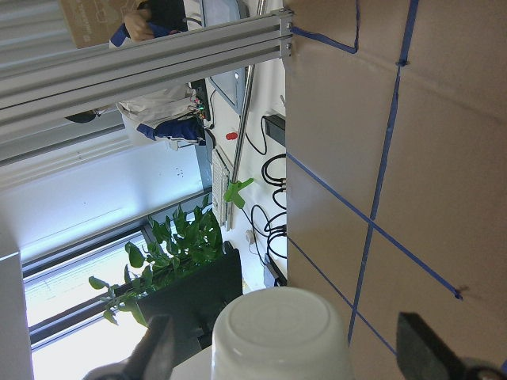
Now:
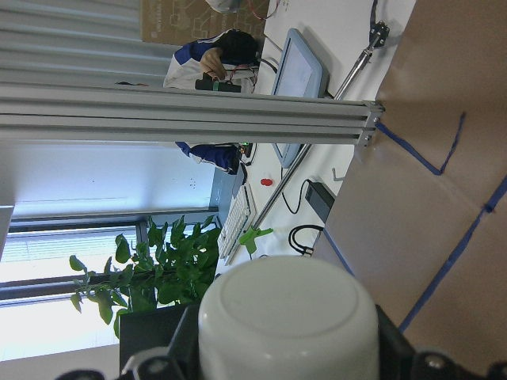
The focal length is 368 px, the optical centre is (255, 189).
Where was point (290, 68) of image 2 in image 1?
[211, 15]
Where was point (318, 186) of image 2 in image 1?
[274, 118]
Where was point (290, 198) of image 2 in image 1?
[256, 141]
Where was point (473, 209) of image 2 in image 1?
[391, 69]
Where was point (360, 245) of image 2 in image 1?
[318, 152]
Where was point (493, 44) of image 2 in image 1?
out of view
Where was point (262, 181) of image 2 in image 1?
[227, 136]
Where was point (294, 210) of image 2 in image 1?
[263, 152]
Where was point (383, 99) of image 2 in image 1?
[289, 2]
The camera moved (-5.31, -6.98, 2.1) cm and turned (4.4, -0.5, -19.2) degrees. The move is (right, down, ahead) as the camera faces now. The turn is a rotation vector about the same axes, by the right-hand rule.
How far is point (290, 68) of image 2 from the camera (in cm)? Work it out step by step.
In image 1: (211, 15)
Lens distortion: small
Without the rotation = (211, 15) rotated by (-4.4, 0.5, 19.2) degrees = (269, 44)
Parallax in y = 44 − 68 = -24 px
Pixels from centre = 44 − 189 = -145 px
Depth = (focal length × move down − pixels from centre × move ahead) ÷ parallax = (368 × (-6.98) − (-145) × 2.1) ÷ (-24) = (-2568.64 − (-304.5)) ÷ (-24) = -2264.14 ÷ (-24) = 94.3 cm
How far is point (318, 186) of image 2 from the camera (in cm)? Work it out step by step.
In image 1: (274, 118)
Lens distortion: small
Without the rotation = (274, 118) rotated by (-4.4, 0.5, 19.2) degrees = (294, 157)
Parallax in y = 157 − 186 = -29 px
Pixels from centre = 157 − 189 = -32 px
Depth = (focal length × move down − pixels from centre × move ahead) ÷ parallax = (368 × (-6.98) − (-32) × 2.1) ÷ (-29) = (-2568.64 − (-67.2)) ÷ (-29) = -2501.44 ÷ (-29) = 86.3 cm
